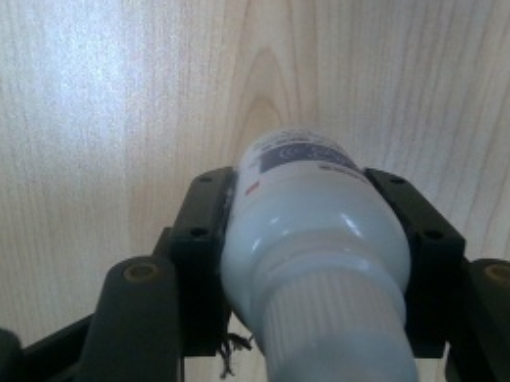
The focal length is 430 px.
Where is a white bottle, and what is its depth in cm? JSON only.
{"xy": [316, 257], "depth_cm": 6.4}
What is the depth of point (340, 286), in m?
0.060
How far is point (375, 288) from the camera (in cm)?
6.1
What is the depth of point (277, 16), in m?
0.132
